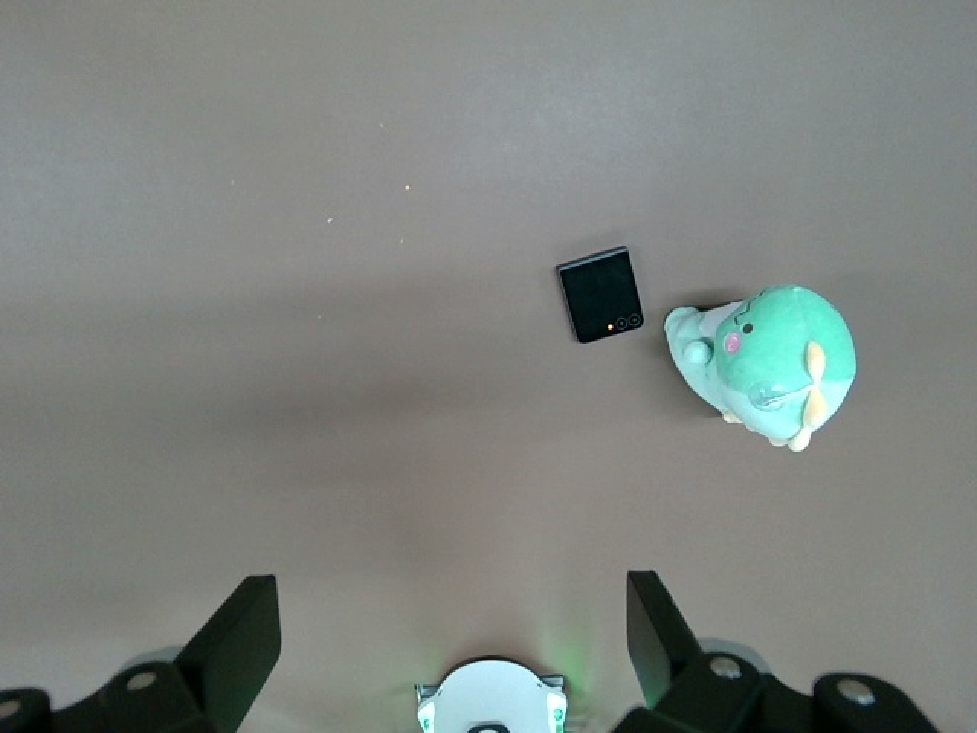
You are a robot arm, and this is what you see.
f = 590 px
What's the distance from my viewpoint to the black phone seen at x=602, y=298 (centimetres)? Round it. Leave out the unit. 59
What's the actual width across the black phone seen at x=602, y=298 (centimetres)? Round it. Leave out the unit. 7
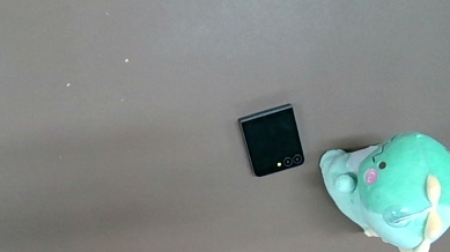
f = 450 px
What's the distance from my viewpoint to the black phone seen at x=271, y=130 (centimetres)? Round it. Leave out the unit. 59
